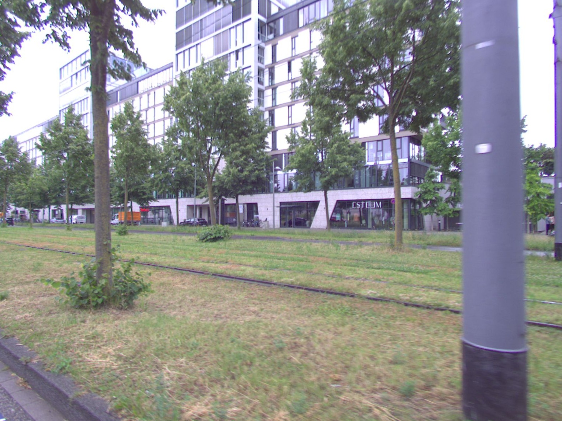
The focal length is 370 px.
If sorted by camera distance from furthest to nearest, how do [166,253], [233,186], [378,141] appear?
[378,141] → [233,186] → [166,253]

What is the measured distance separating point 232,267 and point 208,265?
3.38 feet

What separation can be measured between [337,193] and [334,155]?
17839mm

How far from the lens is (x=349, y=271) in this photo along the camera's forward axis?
953 centimetres

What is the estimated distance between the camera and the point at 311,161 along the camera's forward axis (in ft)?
90.8

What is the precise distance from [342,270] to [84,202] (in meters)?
61.2

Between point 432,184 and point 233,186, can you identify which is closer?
point 233,186

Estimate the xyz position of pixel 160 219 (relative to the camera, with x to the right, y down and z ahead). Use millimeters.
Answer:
(-23046, 1763, 69207)

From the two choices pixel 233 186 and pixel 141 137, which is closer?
pixel 141 137

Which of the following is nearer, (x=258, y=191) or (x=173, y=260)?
(x=173, y=260)

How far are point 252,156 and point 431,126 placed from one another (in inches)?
332

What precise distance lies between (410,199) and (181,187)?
2415 centimetres

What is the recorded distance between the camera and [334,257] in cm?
1331

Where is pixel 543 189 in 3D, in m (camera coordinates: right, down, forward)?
(25.10, -2.00, 36.80)

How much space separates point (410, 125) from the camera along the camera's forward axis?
54.2 feet

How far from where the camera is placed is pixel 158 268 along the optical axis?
10.3 meters

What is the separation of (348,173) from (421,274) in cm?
1816

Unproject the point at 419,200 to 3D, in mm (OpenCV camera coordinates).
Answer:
(13846, -987, 37909)

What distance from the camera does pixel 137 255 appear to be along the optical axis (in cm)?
1382

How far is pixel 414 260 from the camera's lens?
41.4ft

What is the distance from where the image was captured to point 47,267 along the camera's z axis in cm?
1035

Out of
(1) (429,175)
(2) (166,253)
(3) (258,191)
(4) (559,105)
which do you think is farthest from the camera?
(1) (429,175)

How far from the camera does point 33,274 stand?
28.2 ft
